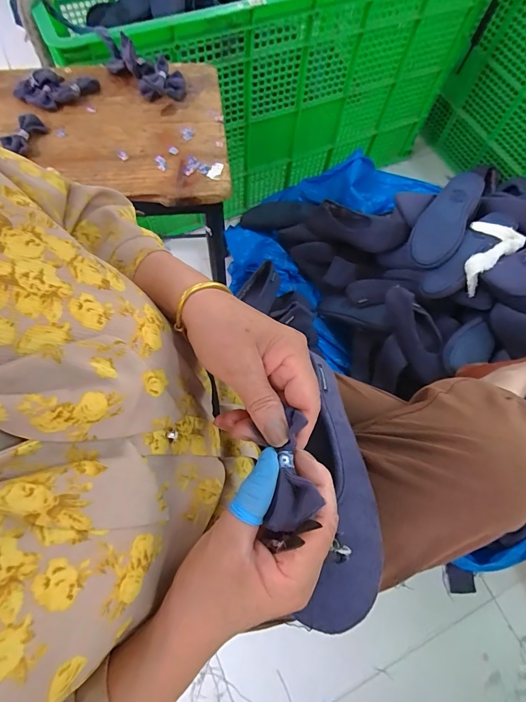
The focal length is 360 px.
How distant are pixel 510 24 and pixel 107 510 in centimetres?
143.7

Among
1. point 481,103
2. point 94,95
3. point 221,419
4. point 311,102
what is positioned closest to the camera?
point 221,419

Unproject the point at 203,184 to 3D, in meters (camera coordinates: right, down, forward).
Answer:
(-0.088, -0.245, 0.538)

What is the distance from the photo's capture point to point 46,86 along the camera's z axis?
57.3 cm

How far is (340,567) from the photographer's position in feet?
0.93

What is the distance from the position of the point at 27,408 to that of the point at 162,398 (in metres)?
0.08

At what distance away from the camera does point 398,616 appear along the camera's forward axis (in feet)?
2.60

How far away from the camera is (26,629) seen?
0.16 metres

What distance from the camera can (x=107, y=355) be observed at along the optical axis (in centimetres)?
21.2

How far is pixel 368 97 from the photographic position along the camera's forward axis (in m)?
1.01

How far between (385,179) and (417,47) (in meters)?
0.37

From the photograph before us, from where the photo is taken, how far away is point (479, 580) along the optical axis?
82.1 cm

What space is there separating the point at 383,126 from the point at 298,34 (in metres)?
0.47

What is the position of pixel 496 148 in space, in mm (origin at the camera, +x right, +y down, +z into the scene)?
(736, -635, 1151)

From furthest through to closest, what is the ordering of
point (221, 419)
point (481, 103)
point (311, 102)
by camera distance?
point (481, 103) > point (311, 102) > point (221, 419)

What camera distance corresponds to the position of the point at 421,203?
2.641ft

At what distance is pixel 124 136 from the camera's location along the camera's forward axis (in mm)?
564

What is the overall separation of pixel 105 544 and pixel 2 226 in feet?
0.60

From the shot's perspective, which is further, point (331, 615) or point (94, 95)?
point (94, 95)

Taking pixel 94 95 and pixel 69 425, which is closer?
pixel 69 425

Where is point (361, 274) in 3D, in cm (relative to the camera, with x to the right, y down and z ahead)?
(25.8, -20.0, 95.2)

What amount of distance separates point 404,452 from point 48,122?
0.69 metres

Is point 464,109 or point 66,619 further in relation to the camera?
point 464,109
